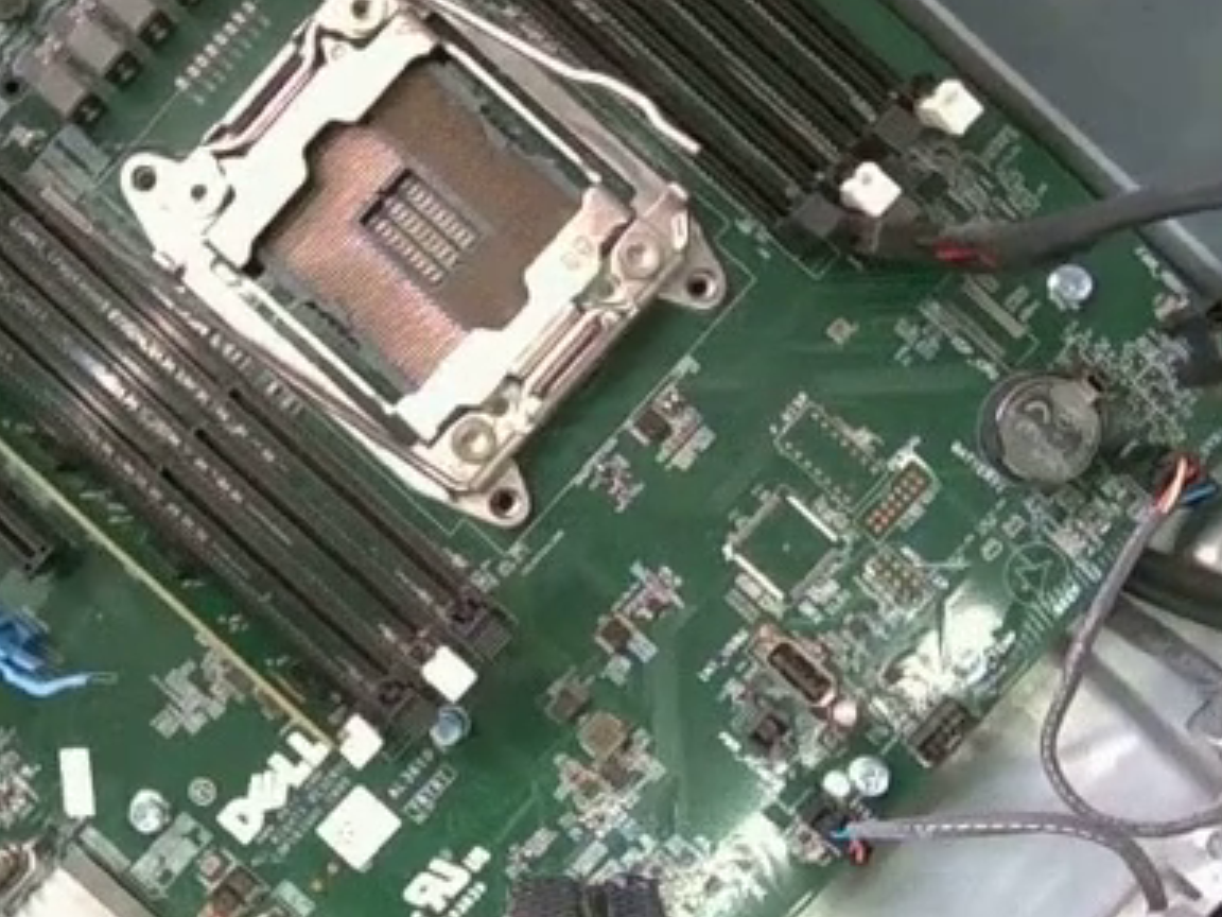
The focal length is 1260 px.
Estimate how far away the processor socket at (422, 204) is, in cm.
24.1
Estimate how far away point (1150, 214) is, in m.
0.172
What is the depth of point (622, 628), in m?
0.244
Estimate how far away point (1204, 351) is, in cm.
22.7
